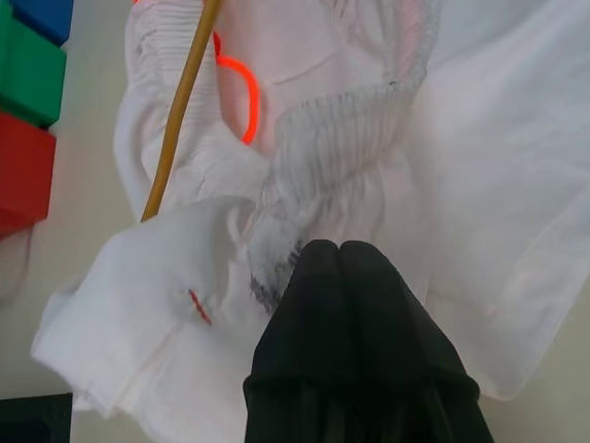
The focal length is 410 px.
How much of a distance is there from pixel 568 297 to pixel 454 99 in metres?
0.101

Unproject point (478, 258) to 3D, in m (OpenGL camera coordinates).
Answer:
(0.074, -0.015, -0.161)

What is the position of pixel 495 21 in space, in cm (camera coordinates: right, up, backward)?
(9.8, 9.8, -19.5)

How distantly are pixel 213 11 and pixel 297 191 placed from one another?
0.309 feet

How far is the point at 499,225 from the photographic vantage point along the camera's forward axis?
0.531 feet

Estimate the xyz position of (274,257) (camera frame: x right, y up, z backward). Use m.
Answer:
(-0.005, -0.009, -0.101)

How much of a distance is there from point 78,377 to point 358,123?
10.3 cm

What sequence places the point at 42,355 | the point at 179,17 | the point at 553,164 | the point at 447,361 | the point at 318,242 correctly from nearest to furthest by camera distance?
the point at 447,361
the point at 318,242
the point at 42,355
the point at 553,164
the point at 179,17

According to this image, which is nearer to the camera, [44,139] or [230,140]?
[230,140]

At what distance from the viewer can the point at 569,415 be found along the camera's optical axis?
0.136 m

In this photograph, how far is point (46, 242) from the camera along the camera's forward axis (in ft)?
1.326

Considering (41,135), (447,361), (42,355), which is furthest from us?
(41,135)

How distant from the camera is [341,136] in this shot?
4.10 inches

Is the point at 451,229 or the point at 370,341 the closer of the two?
the point at 370,341

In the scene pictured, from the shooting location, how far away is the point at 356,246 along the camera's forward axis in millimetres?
83

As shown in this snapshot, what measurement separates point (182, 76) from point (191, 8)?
59 millimetres

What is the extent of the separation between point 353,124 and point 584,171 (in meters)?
0.109

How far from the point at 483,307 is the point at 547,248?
1.29 inches

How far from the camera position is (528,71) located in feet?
0.582

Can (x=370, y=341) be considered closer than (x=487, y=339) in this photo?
Yes

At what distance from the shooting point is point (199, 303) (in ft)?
0.347

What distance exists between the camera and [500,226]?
161 mm

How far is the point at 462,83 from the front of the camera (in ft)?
0.631
